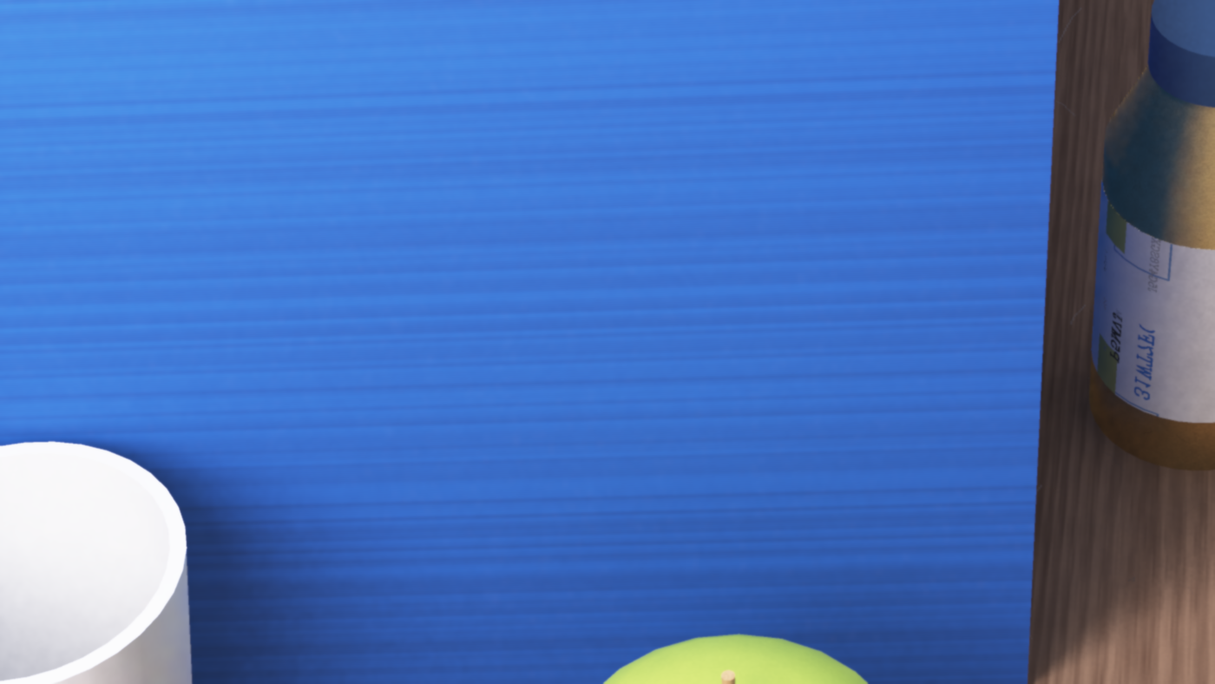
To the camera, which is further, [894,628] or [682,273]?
[894,628]

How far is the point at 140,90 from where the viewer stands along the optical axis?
555 mm

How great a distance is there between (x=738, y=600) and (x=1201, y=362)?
0.395 feet

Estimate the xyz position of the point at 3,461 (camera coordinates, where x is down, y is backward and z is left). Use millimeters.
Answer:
(23, -608, 118)

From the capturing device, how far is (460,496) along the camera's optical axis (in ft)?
2.04

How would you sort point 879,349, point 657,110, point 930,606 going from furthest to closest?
point 930,606 > point 879,349 > point 657,110

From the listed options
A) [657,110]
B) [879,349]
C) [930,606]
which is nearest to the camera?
[657,110]

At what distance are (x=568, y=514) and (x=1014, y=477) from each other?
0.292ft

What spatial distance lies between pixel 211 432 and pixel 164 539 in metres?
0.03

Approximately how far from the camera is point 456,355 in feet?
1.95

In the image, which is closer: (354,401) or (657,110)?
(657,110)

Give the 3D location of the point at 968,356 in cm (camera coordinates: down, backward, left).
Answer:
(0.3, -59.3, -6.9)

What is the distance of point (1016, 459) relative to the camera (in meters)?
0.61

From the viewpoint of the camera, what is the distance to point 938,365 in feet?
1.95

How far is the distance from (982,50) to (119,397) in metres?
0.18

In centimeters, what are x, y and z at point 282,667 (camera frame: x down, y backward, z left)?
(6.9, -65.7, 6.9)

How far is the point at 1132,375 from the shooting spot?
690mm

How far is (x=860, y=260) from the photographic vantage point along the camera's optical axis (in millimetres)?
577

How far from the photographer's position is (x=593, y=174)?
0.56 m

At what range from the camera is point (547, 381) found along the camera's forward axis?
60.0 centimetres

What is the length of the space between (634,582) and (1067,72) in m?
0.24

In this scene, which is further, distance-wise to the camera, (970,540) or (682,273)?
(970,540)

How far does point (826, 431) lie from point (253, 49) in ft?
0.46
